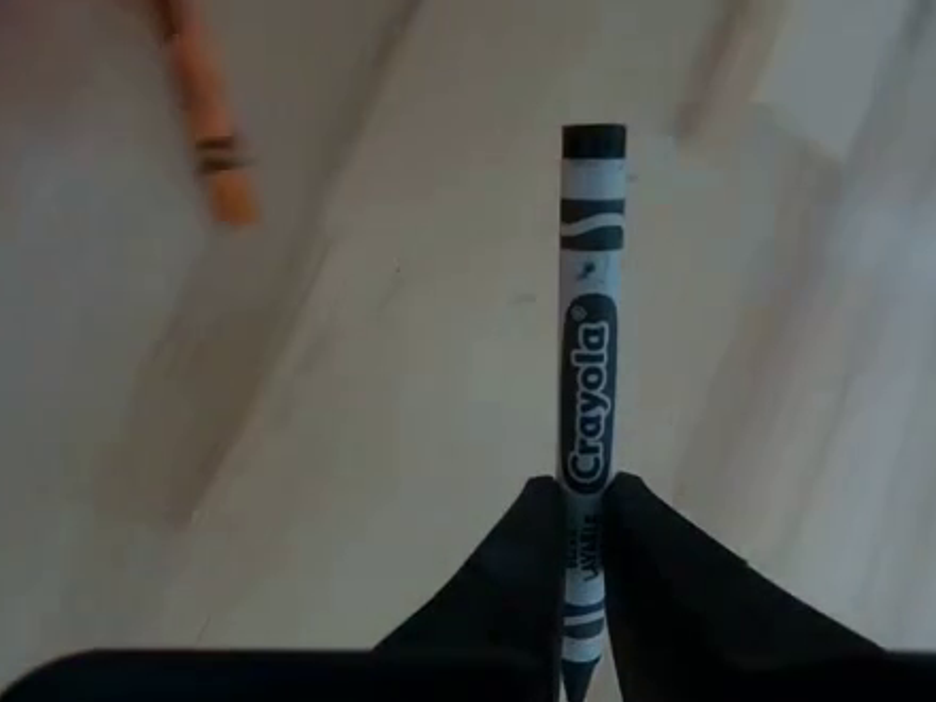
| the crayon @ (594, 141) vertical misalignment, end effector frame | up by 5.4 cm |
